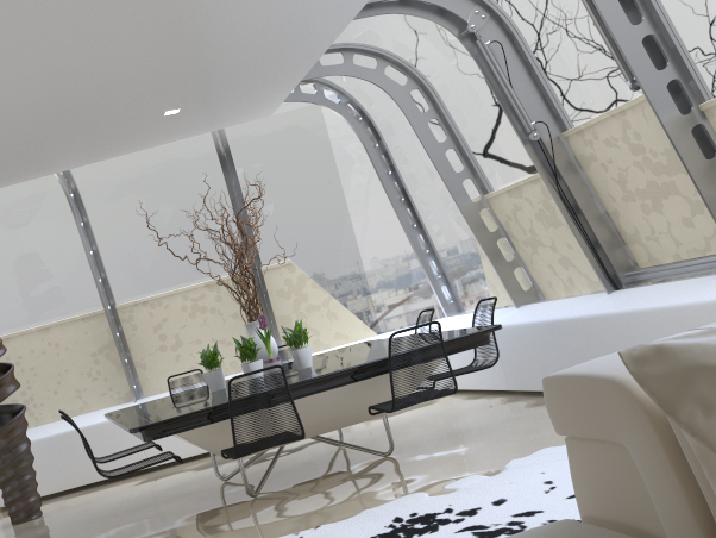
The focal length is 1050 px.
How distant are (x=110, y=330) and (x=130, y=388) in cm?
64

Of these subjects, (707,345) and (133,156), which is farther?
(133,156)

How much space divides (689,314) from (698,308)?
4.5 inches

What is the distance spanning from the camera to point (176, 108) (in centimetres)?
801

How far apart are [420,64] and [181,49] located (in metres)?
2.99

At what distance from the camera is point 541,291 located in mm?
9229

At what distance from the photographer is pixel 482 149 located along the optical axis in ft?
29.3

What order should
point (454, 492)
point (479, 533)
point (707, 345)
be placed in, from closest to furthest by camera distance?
point (707, 345) < point (479, 533) < point (454, 492)

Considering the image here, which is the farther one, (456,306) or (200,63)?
(456,306)

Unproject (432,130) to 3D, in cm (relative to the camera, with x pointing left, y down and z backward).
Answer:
(-66, -123, -955)

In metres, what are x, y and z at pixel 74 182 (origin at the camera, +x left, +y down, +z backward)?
(2.78, -0.84, -10.28)

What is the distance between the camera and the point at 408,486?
6.26m

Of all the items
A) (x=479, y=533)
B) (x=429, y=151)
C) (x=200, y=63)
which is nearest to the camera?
(x=479, y=533)

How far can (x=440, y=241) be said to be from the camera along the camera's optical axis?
1070cm

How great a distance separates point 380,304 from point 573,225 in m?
3.68

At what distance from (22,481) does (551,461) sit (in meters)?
5.26

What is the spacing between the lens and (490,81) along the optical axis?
25.1 feet

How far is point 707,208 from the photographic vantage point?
6.70 m

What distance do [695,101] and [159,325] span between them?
6.20 metres

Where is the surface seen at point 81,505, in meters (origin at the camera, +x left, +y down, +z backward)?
(2.49, 2.13, -9.31)

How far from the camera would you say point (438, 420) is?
28.9 ft

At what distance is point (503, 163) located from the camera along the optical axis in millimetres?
8746
